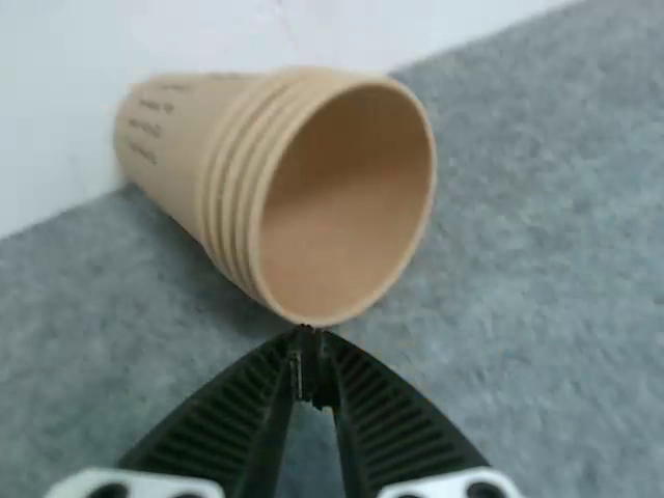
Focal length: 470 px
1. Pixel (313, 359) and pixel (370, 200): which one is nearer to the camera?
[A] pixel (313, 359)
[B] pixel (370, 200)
[A]
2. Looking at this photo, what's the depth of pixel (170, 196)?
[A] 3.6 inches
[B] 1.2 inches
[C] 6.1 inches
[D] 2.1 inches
[C]
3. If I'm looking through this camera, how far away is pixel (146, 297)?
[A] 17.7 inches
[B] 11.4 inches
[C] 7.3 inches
[C]
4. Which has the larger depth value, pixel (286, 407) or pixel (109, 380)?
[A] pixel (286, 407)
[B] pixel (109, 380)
[B]
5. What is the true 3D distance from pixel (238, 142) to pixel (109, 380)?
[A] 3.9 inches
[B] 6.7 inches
[A]
